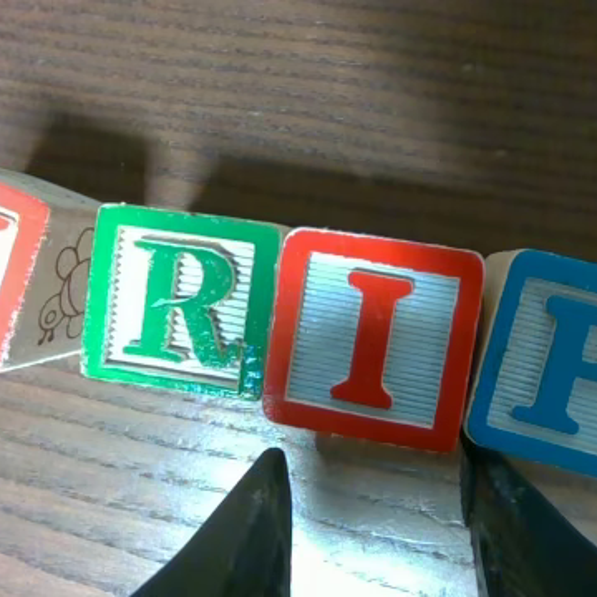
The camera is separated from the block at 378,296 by 7.9 centimetres.
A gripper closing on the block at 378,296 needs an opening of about 3.0 centimetres.
